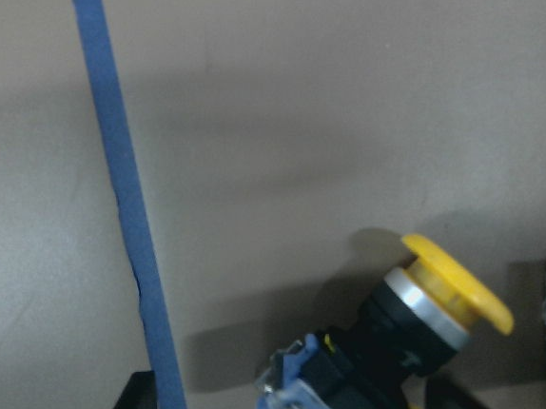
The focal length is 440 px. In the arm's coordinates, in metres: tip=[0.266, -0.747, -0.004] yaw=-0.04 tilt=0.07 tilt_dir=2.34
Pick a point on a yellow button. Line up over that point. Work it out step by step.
Yellow button: pixel (440, 295)
Going straight down, the gripper lands at: (287, 379)
Gap right in the picture ≈ 0.044 m
Gap up in the picture ≈ 0.038 m
Picture right, in the arm's axes = (cos(yaw), sin(yaw)) = (cos(-0.04), sin(-0.04)) = (0.999, -0.040)
Picture up, in the arm's axes = (-sin(yaw), cos(yaw)) = (0.040, 0.999)
Move = gap right · picture right + gap up · picture up = 0.044 · (0.999, -0.040) + 0.038 · (0.040, 0.999) = (0.045, 0.036) m
Target = tip + move = (0.266, -0.747) + (0.045, 0.036) = (0.311, -0.711) m
Length of the move = √(0.045² + 0.036²) = 0.058 m
Lined up before the move (within 0.02 m)? 0.058 ≥ 0.02, so no
